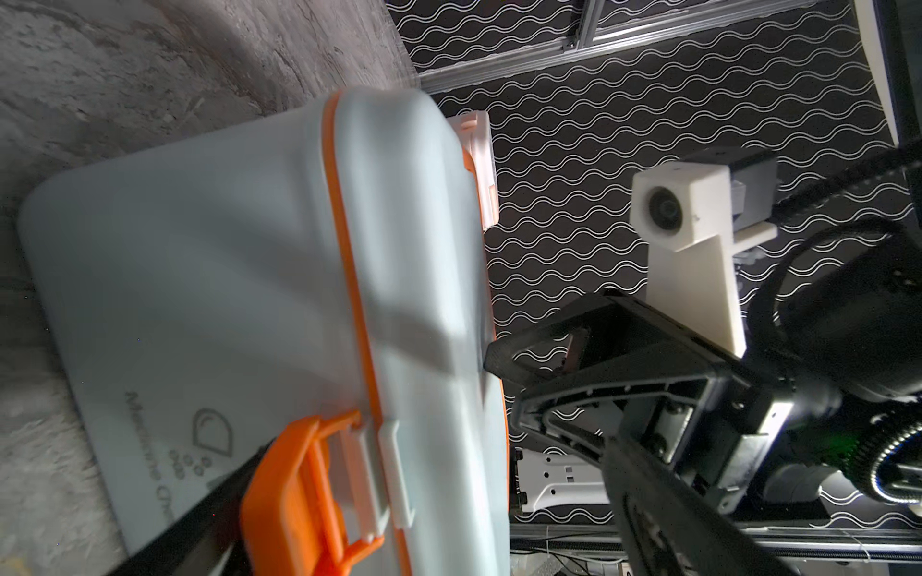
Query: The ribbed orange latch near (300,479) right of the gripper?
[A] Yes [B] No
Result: [B]
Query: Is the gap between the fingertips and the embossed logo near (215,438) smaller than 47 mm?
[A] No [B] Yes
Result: [A]
